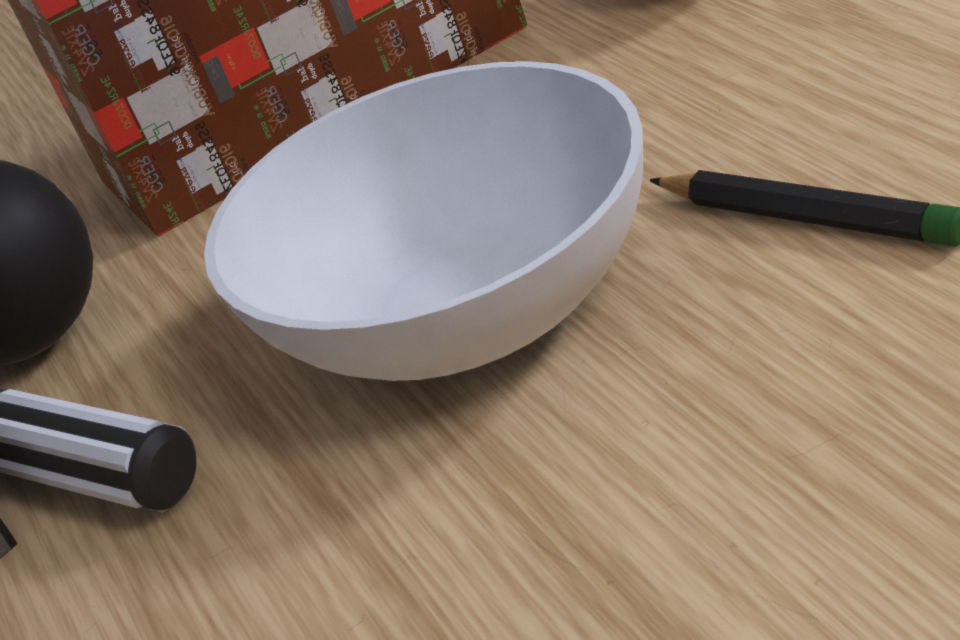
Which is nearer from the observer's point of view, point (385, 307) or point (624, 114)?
point (624, 114)

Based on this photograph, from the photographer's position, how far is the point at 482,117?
1.557 feet

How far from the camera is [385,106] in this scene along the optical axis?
47.6 cm

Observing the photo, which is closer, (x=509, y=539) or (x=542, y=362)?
(x=509, y=539)

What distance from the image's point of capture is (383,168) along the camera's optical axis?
48.0 centimetres

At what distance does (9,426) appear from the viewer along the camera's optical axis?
0.43 meters

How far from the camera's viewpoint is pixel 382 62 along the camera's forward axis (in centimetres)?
55.6

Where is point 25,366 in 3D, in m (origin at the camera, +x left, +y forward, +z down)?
(0.149, 0.495, 0.015)

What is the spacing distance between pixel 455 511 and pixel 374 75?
0.743ft

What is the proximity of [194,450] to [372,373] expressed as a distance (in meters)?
0.06

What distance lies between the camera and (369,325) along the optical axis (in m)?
0.38

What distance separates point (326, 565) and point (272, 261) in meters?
0.11

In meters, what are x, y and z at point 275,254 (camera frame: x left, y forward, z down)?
(0.062, 0.456, -0.020)

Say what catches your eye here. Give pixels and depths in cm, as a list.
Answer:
- pencil (819, 206): 42.3 cm

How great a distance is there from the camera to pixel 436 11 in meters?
0.56

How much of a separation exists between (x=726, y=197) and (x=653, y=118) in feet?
0.23

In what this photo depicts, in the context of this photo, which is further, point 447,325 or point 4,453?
point 4,453

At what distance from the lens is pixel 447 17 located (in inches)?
22.16
